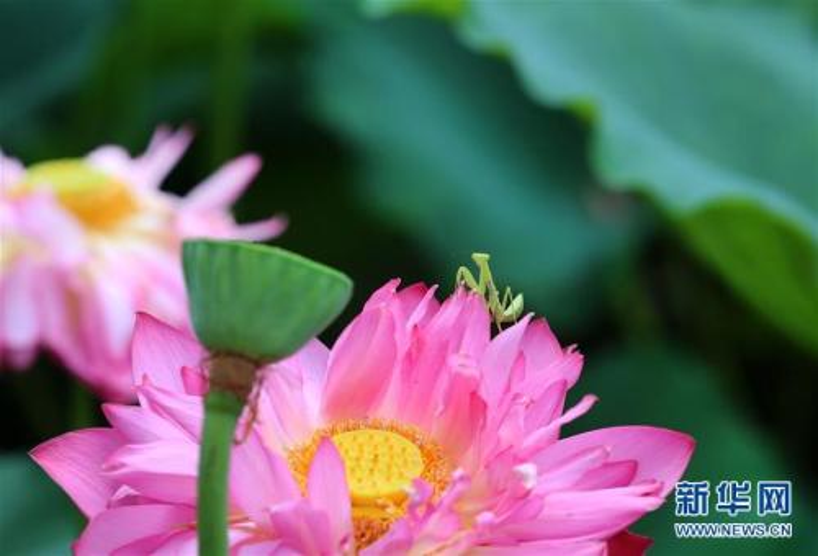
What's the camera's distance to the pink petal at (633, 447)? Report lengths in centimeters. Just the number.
88.3

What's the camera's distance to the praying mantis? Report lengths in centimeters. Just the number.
93.9

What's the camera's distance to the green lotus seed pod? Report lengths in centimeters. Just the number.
79.6

